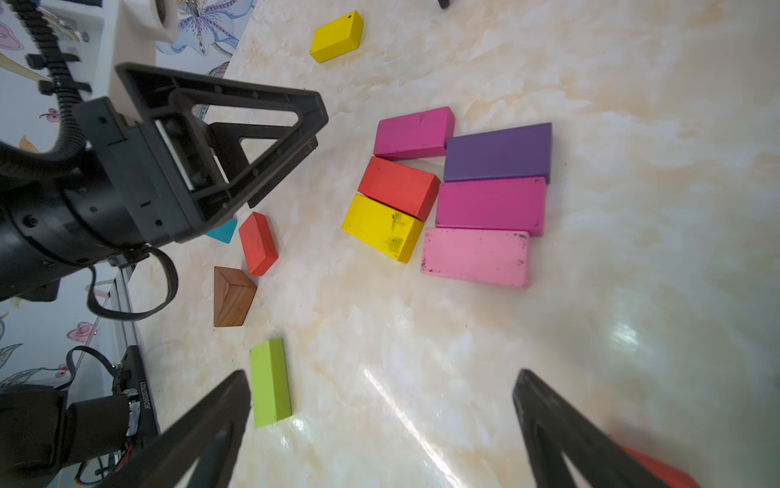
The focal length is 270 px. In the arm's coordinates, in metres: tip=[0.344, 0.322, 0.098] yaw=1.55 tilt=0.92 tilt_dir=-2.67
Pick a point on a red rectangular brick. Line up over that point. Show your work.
Red rectangular brick: pixel (399, 188)
Going straight down, the gripper lands at: (458, 365)
Offset right in the picture: about -0.028 m
Offset up in the picture: about 0.110 m
Picture right, in the arm's axes = (cos(yaw), sin(yaw)) = (cos(1.55), sin(1.55)) = (0.021, 1.000)
Picture up, in the arm's axes = (-sin(yaw), cos(yaw)) = (-1.000, 0.021)
Move = offset right * picture right + offset up * picture up = -0.028 * (0.021, 1.000) + 0.110 * (-1.000, 0.021) = (-0.111, -0.026) m
Target = tip + move = (0.344, 0.322) + (-0.111, -0.026) = (0.233, 0.296) m
Distance to move = sqrt((-0.111)^2 + (-0.026)^2) = 0.114 m
Lined up before the move (within 0.02 m)? 0.114 >= 0.02, so no
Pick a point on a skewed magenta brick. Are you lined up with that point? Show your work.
Skewed magenta brick: pixel (414, 132)
Going straight down, the gripper lands at: (458, 365)
Offset right in the picture: about -0.015 m
Offset up in the picture: about 0.149 m
Picture right, in the arm's axes = (cos(yaw), sin(yaw)) = (cos(1.55), sin(1.55)) = (0.021, 1.000)
Picture up, in the arm's axes = (-sin(yaw), cos(yaw)) = (-1.000, 0.021)
Move = offset right * picture right + offset up * picture up = -0.015 * (0.021, 1.000) + 0.149 * (-1.000, 0.021) = (-0.149, -0.012) m
Target = tip + move = (0.344, 0.322) + (-0.149, -0.012) = (0.195, 0.310) m
Distance to move = sqrt((-0.149)^2 + (-0.012)^2) = 0.149 m
Lined up (within 0.02 m)? 0.149 >= 0.02, so no
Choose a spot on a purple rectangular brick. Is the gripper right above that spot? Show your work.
Purple rectangular brick: pixel (498, 152)
Going straight down, the gripper lands at: (458, 365)
Offset right in the picture: about 0.040 m
Offset up in the picture: about 0.113 m
Picture right, in the arm's axes = (cos(yaw), sin(yaw)) = (cos(1.55), sin(1.55)) = (0.021, 1.000)
Picture up, in the arm's axes = (-sin(yaw), cos(yaw)) = (-1.000, 0.021)
Move = offset right * picture right + offset up * picture up = 0.040 * (0.021, 1.000) + 0.113 * (-1.000, 0.021) = (-0.112, 0.042) m
Target = tip + move = (0.344, 0.322) + (-0.112, 0.042) = (0.232, 0.364) m
Distance to move = sqrt((-0.112)^2 + 0.042^2) = 0.120 m
Lined up (within 0.02 m)? 0.120 >= 0.02, so no
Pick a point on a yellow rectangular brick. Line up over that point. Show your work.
Yellow rectangular brick: pixel (382, 227)
Going straight down, the gripper lands at: (458, 365)
Offset right in the picture: about -0.045 m
Offset up in the picture: about 0.085 m
Picture right, in the arm's axes = (cos(yaw), sin(yaw)) = (cos(1.55), sin(1.55)) = (0.021, 1.000)
Picture up, in the arm's axes = (-sin(yaw), cos(yaw)) = (-1.000, 0.021)
Move = offset right * picture right + offset up * picture up = -0.045 * (0.021, 1.000) + 0.085 * (-1.000, 0.021) = (-0.086, -0.043) m
Target = tip + move = (0.344, 0.322) + (-0.086, -0.043) = (0.258, 0.279) m
Distance to move = sqrt((-0.086)^2 + (-0.043)^2) = 0.096 m
Lined up before the move (within 0.02 m)? 0.096 >= 0.02, so no
